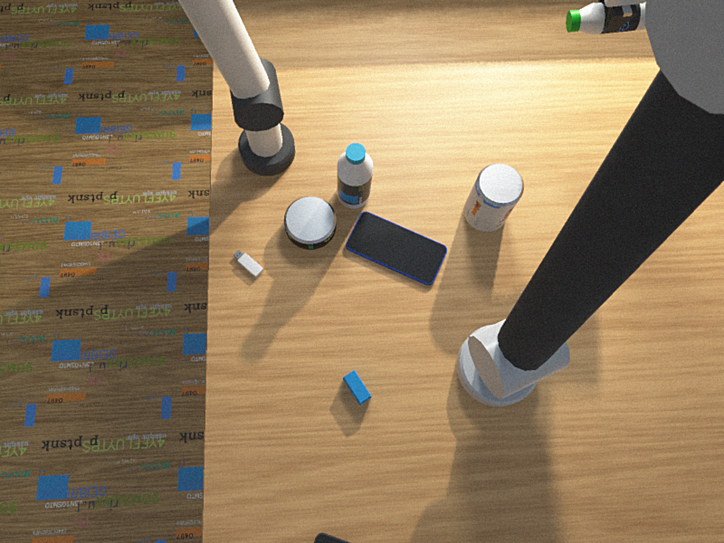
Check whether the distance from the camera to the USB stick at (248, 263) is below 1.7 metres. Yes
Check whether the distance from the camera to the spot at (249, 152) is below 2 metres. Yes
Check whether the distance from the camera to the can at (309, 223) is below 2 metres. Yes
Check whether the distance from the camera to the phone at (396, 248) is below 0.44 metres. No
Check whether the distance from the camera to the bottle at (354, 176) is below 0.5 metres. No
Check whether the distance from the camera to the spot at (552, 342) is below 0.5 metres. No
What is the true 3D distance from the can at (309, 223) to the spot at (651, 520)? 0.678 metres
